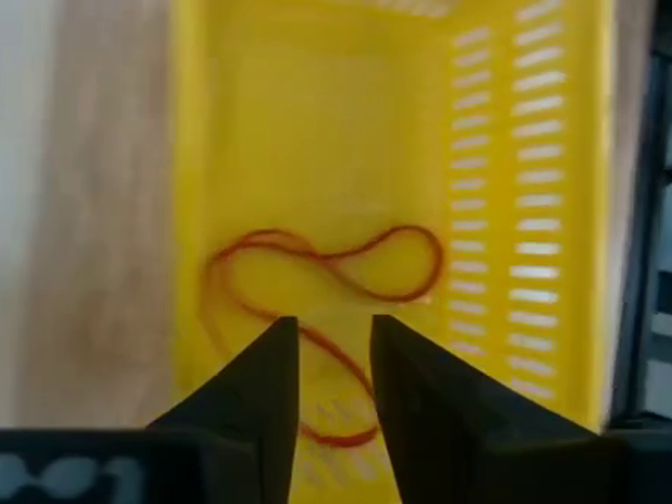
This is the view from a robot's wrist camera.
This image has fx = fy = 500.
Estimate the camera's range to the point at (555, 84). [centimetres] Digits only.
14.5
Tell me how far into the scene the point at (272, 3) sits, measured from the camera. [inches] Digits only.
6.0
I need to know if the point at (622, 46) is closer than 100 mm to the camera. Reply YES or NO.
NO
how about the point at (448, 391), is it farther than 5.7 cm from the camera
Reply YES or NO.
YES
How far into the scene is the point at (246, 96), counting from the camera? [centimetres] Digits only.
15.2
